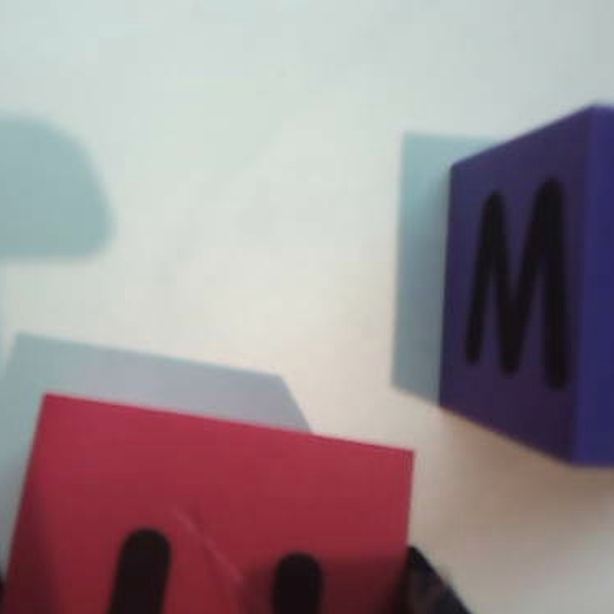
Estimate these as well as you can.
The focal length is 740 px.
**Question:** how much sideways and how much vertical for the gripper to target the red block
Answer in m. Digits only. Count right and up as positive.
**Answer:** 0.006, 0.006

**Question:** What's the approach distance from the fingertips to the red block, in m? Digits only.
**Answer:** 0.007

